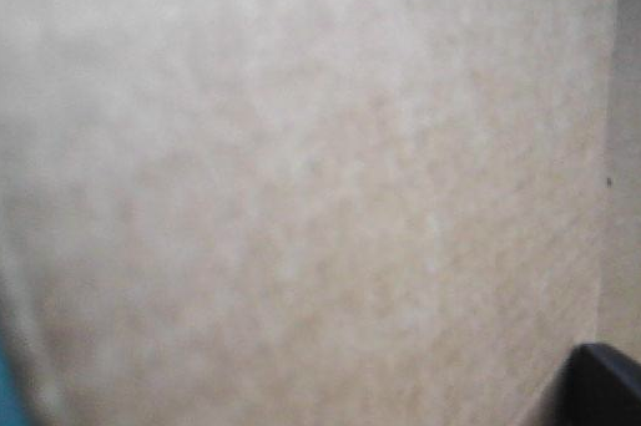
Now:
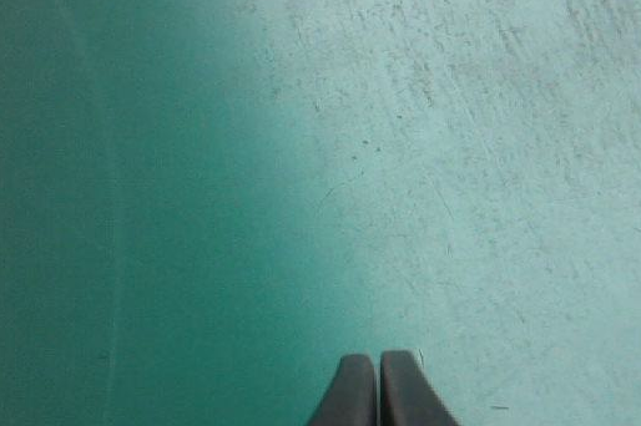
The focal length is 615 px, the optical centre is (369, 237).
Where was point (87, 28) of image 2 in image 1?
out of view
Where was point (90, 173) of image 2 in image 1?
out of view
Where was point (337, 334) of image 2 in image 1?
out of view
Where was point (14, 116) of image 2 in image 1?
out of view
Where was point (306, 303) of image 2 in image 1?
out of view
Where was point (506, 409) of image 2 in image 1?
out of view
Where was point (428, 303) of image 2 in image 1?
out of view
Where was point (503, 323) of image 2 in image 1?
out of view
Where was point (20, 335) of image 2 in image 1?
out of view
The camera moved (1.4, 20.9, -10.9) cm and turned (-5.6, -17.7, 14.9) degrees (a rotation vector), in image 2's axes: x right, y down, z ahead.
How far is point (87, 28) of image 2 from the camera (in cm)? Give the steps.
In image 1: out of view, so can't triangulate
Depth by eye ≈ 47.7 cm
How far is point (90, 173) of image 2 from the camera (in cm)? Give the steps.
In image 1: out of view, so can't triangulate
Depth by eye ≈ 42.9 cm
